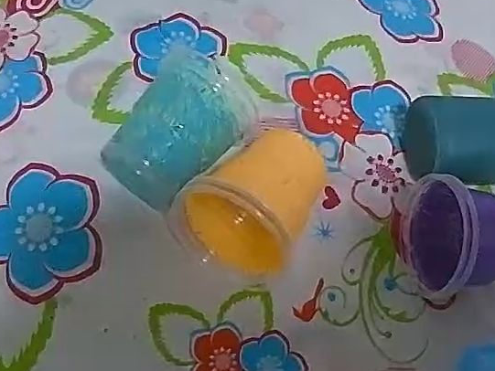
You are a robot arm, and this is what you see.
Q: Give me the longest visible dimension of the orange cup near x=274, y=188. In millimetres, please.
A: 91 millimetres end to end.
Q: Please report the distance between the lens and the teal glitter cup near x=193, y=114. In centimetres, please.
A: That's 32.5 centimetres.
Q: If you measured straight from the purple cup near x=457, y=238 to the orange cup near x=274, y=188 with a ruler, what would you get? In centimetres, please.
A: Somewhere around 12.4 centimetres.
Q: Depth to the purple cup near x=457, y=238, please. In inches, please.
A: 12.4 inches from the camera.
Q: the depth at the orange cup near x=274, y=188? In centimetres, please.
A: 30.1 centimetres, roughly.
